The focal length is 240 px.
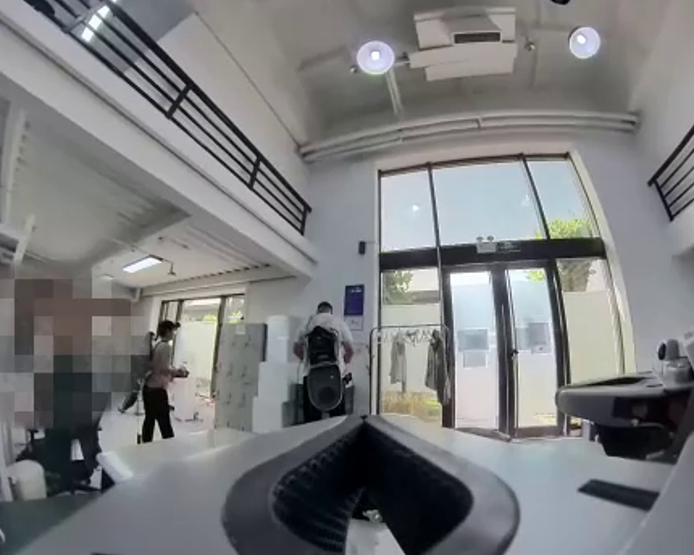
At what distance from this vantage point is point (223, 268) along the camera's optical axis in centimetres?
413.3

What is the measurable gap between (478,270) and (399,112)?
290.6 centimetres

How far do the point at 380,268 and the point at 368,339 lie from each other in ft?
3.62

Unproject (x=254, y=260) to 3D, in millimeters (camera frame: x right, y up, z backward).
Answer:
(-1497, 284, -3824)

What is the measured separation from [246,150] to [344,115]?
8.587ft

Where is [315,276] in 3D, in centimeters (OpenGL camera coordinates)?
(-48.3, 1.5, -370.3)

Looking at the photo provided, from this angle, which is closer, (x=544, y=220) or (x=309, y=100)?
(x=544, y=220)

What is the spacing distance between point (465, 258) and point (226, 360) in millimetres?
3755

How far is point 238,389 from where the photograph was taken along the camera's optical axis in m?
3.06

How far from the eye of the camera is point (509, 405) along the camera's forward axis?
2.43 meters

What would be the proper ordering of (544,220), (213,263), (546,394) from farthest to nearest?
(213,263) → (544,220) → (546,394)

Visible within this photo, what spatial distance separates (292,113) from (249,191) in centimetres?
228.7

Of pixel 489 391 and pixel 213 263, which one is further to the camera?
pixel 213 263

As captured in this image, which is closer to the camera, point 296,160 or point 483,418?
point 483,418

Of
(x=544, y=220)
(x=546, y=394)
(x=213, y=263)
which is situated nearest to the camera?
(x=546, y=394)

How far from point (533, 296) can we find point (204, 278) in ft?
18.48

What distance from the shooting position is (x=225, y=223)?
2249mm

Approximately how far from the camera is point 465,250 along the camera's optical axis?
3231 mm

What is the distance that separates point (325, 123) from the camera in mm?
4643

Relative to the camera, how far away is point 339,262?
11.943ft

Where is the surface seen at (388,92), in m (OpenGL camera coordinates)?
(0.715, 3.448, -3.924)

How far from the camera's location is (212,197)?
2081 mm

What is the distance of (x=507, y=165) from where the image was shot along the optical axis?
11.362 feet
